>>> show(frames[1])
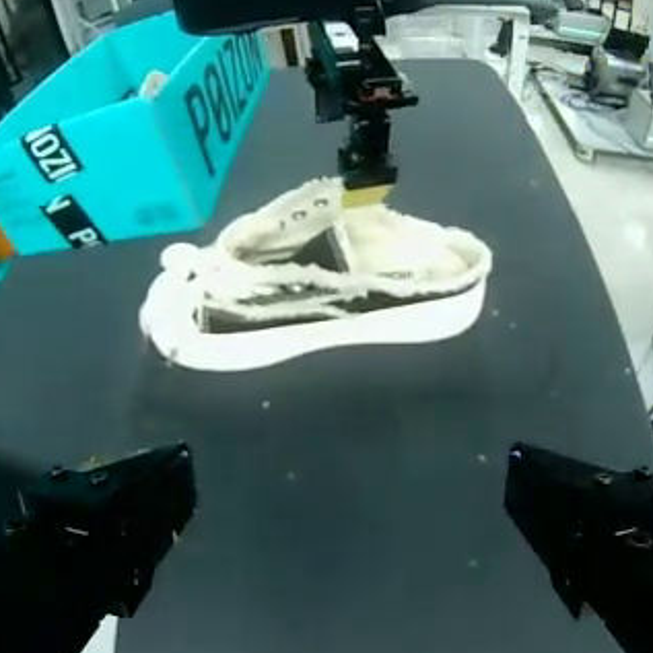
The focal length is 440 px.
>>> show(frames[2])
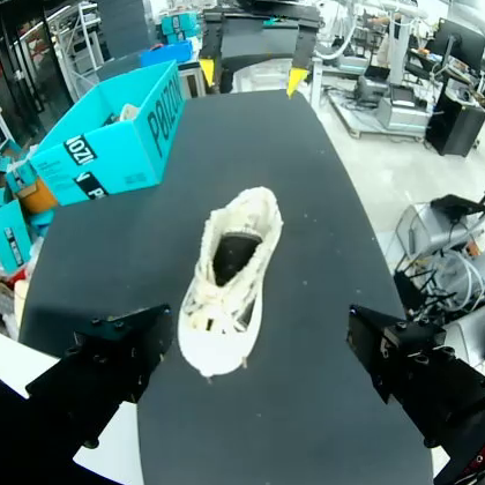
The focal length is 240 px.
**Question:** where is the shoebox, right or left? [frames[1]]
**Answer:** left

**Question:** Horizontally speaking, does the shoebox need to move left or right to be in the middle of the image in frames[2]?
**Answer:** right

